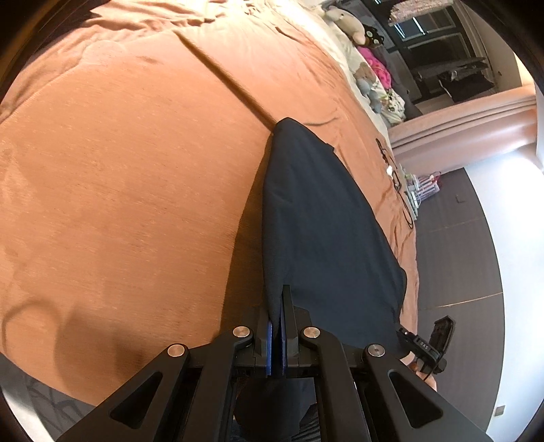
lens-to-spot at pixel (x=296, y=86) distance - 33 centimeters
the spot at pixel (x=335, y=370) range from camera - 5 centimeters
the spot at pixel (x=252, y=163) distance from viewpoint - 19 centimeters
measured depth of the spot at pixel (x=444, y=241) - 137 centimeters
distant one of the spot at pixel (x=264, y=106), the spot at pixel (x=290, y=198) - The spot at pixel (x=264, y=106)
depth to the spot at pixel (x=213, y=71) - 18 centimeters
estimated 3D distance, the spot at pixel (x=264, y=106) to the spot at pixel (x=213, y=71) - 8 centimeters
straight-line distance the spot at pixel (x=335, y=370) to the spot at pixel (x=296, y=86) - 43 centimeters
